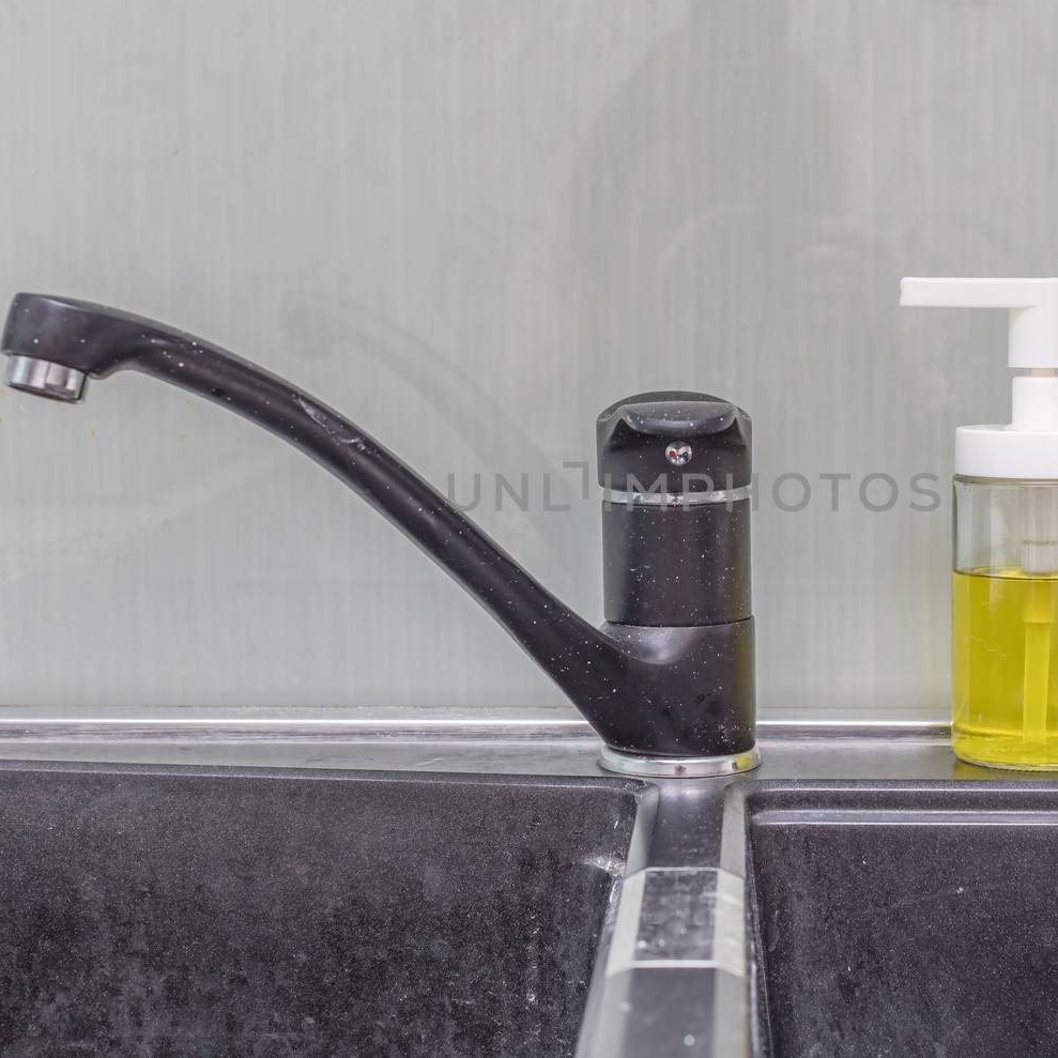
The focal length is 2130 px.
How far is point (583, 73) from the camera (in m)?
0.762
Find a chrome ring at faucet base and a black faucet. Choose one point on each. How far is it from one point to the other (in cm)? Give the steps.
Chrome ring at faucet base: pixel (677, 764), depth ≈ 69.6 cm
Black faucet: pixel (647, 530), depth ≈ 69.0 cm
Gap across the image ≈ 7.7 cm
Depth gap = 69.6 - 69.0 = 0.6 cm
Straight-line distance = √(gap across the image² + depth gap²) = √(7.7² + 0.6²) = 7.7 cm
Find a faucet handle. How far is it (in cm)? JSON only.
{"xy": [673, 444], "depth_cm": 67.9}
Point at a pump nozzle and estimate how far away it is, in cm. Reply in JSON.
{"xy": [1032, 391], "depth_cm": 68.9}
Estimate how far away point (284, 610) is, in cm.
77.8
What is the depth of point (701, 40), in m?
0.758
